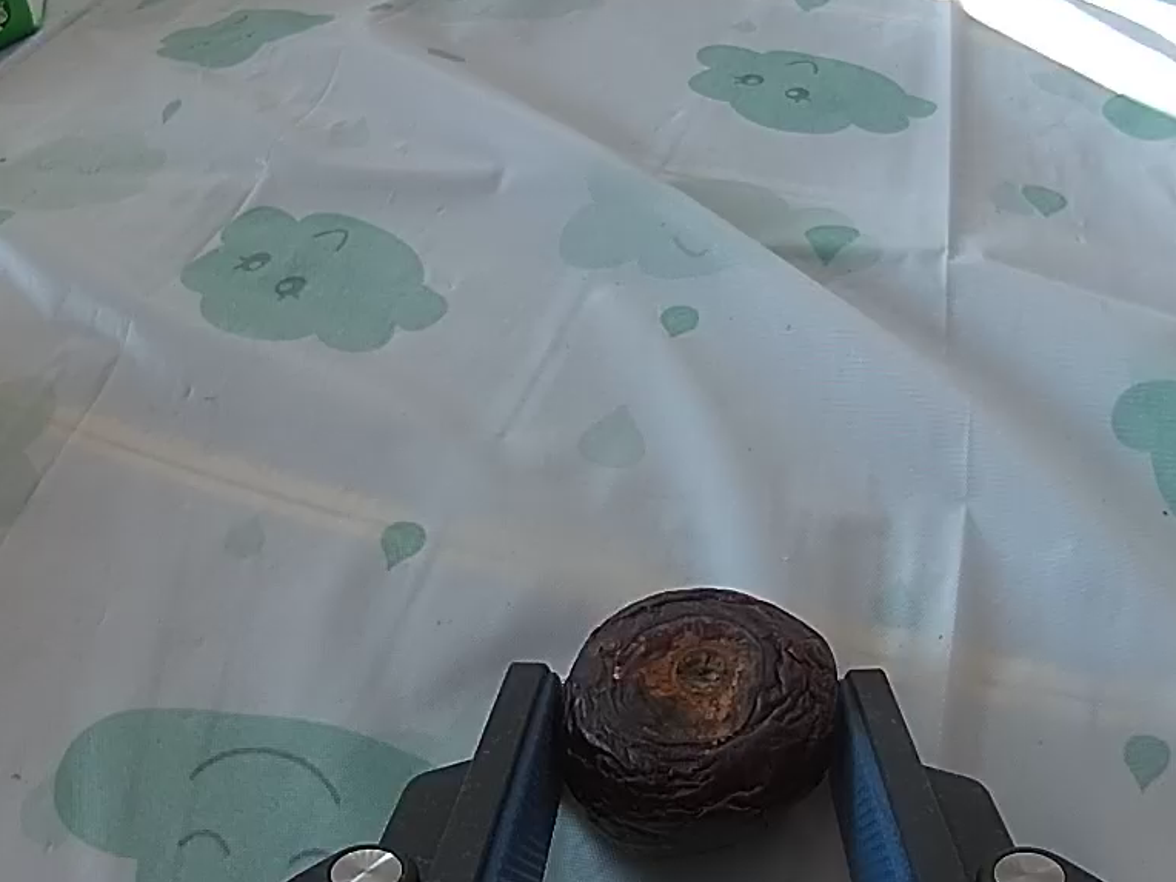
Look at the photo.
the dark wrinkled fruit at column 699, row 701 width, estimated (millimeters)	32
